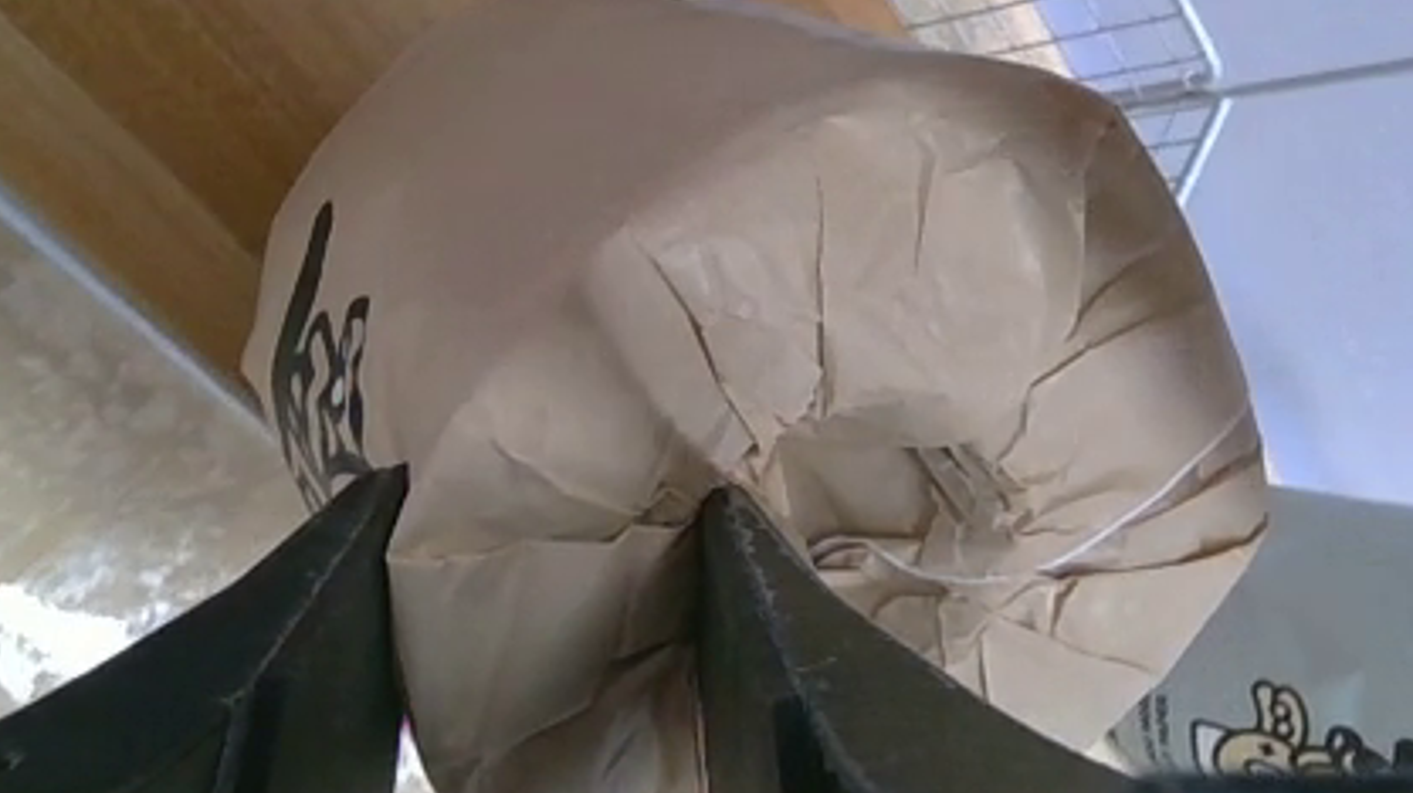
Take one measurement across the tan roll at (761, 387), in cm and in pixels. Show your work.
Physical size ≈ 8.9 cm
Edges: (394, 594), (1153, 168)
Size in pixels = √((1153 - 394)² + (594 - 168)²) = 870 px
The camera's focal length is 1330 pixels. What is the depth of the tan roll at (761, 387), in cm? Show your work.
Distance = focal length · physical size / size in pixels = 1330 · 8.9 / 870 = 13.6 cm
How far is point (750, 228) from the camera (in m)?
0.124
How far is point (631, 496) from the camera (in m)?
0.126
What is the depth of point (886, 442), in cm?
14.5
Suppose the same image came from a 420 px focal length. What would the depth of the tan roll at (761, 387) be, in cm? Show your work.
Distance = focal length · physical size / size in pixels = 420 · 8.9 / 870 = 4.3 cm
